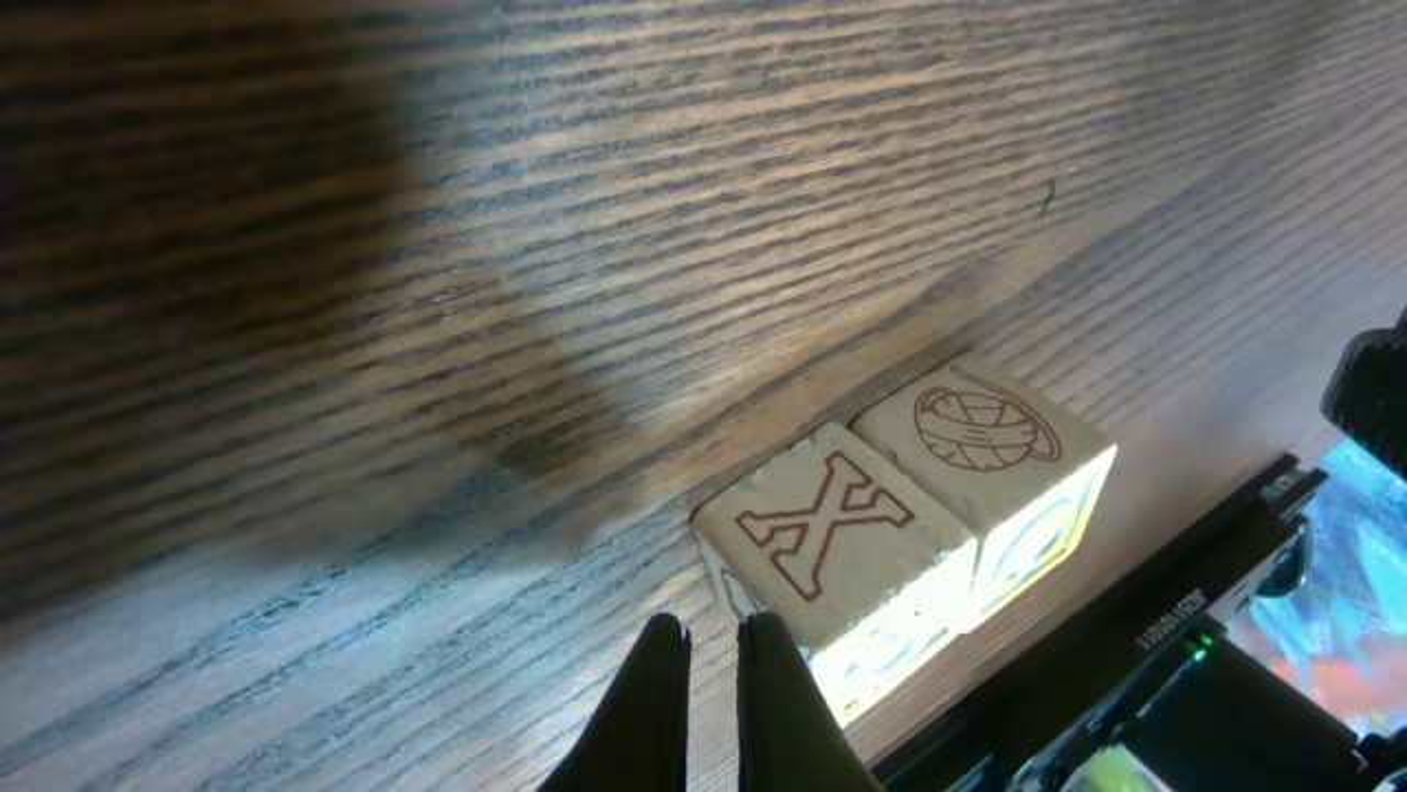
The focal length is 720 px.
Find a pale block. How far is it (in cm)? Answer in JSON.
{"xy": [1007, 460], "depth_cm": 11.2}
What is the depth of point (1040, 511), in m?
0.110
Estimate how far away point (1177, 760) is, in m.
0.269
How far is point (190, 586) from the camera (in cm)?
7.1
